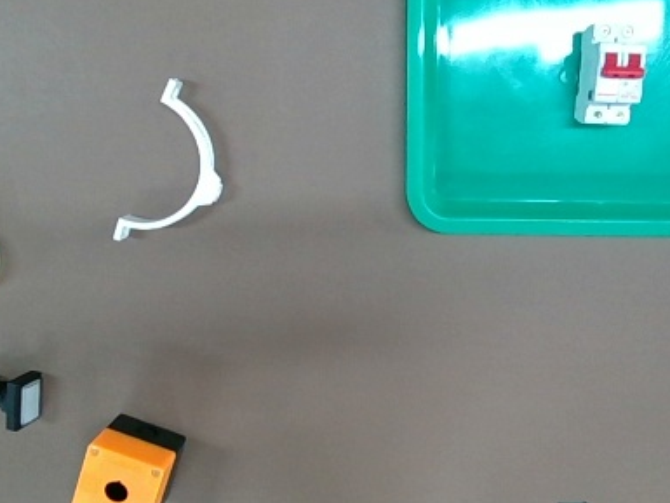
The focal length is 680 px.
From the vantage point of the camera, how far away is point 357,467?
66.1 centimetres

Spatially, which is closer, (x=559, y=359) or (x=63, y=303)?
(x=559, y=359)

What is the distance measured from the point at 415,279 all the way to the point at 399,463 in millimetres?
188

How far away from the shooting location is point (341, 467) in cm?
66.3

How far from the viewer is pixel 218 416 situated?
26.35 inches

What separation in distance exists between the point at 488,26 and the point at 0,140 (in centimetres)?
44.4

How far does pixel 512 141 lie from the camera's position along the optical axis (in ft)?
1.892

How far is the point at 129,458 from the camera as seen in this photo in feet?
2.029

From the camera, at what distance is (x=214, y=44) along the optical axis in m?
0.595

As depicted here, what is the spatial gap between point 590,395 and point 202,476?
0.392m

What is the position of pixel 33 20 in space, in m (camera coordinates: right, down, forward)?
(-0.258, -0.199, 0.612)

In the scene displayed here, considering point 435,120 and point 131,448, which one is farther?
point 131,448

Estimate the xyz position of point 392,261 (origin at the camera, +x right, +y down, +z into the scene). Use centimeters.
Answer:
(5.3, 1.0, 61.3)

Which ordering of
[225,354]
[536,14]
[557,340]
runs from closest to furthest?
[536,14] < [557,340] < [225,354]

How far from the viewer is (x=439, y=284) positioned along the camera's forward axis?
2.006 ft

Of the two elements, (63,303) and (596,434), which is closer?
(596,434)

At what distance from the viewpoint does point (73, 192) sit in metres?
0.640

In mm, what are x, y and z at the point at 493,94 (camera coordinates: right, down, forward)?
(136, -134, 572)

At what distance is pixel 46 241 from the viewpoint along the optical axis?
65.4 centimetres

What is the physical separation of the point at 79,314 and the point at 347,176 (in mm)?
290

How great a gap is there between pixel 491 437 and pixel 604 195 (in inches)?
9.96

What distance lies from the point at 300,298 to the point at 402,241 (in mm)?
110

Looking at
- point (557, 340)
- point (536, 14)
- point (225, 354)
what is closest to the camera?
point (536, 14)
